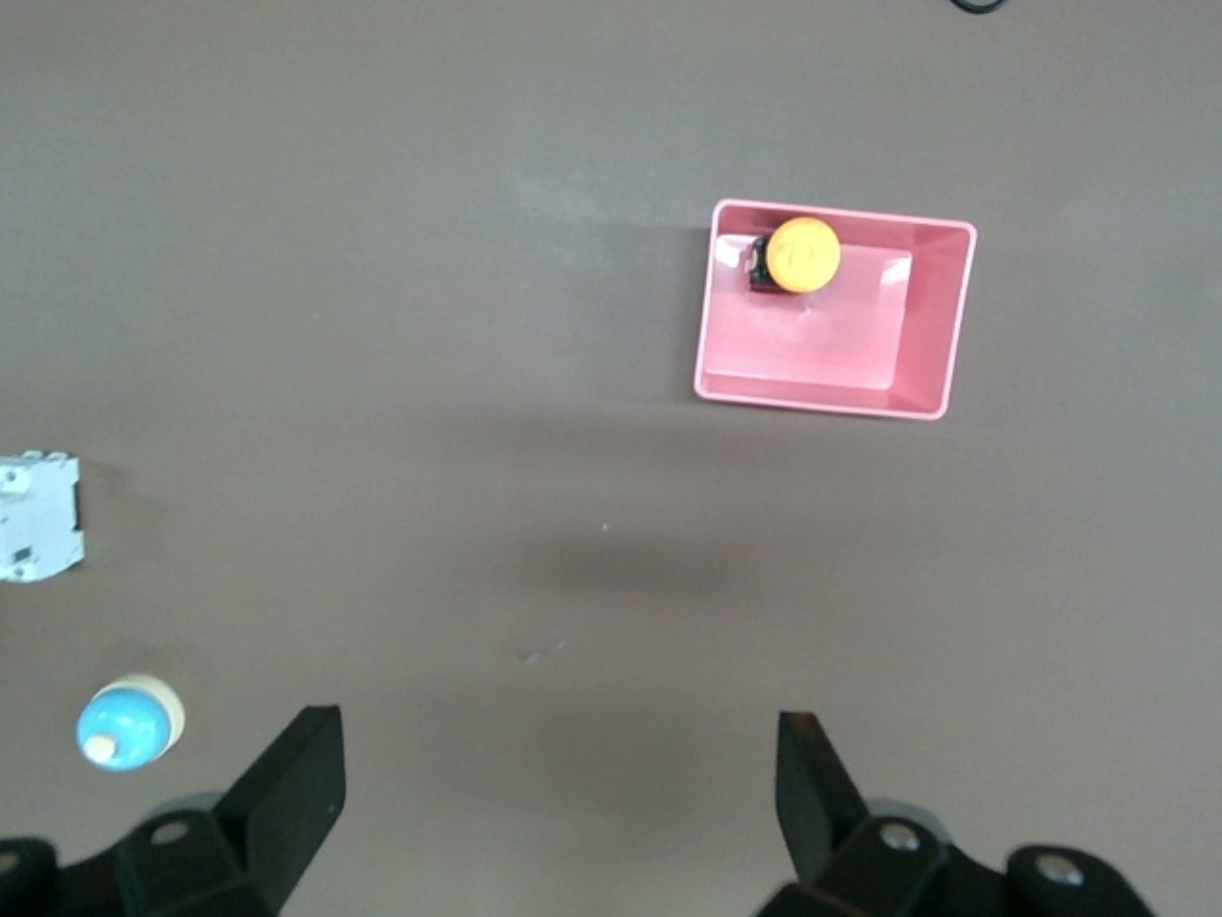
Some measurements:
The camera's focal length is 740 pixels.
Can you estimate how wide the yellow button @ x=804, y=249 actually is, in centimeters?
I'd say 3.9 centimeters.
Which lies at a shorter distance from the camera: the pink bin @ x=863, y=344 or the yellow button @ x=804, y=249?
The yellow button is in front.
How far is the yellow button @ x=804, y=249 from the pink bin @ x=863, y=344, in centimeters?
Somewhere around 11.3 centimeters.
